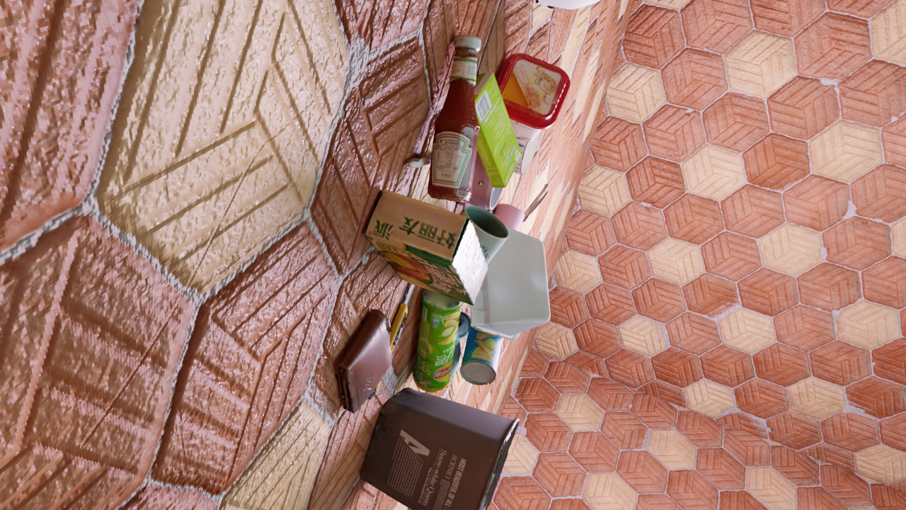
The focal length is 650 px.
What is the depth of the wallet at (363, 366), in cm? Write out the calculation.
Opposite edges: (389, 322), (341, 402)
Actual size ≈ 12.5 cm
Size in the image = √((389 − 341)² + (402 − 322)²) = 93 px
Distance = focal length × actual size ÷ size in the image = 650 × 12.5 ÷ 93 = 87.4 cm
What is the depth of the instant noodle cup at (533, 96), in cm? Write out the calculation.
Opposite edges: (497, 75), (563, 101)
Actual size ≈ 12.2 cm
Size in the image = √((563 − 497)² + (101 − 75)²) = 71 px
Distance = focal length × actual size ÷ size in the image = 650 × 12.2 ÷ 71 = 111.7 cm
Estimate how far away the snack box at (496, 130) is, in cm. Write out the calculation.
Opposite edges: (477, 81), (510, 178)
Actual size ≈ 15.5 cm
Size in the image = √((510 − 477)² + (178 − 81)²) = 102 px
Distance = focal length × actual size ÷ size in the image = 650 × 15.5 ÷ 102 = 98.8 cm
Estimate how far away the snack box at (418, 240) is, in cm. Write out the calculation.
Opposite edges: (365, 227), (487, 269)
Actual size ≈ 16.9 cm
Size in the image = √((487 − 365)² + (269 − 227)²) = 129 px
Distance = focal length × actual size ÷ size in the image = 650 × 16.9 ÷ 129 = 85.2 cm
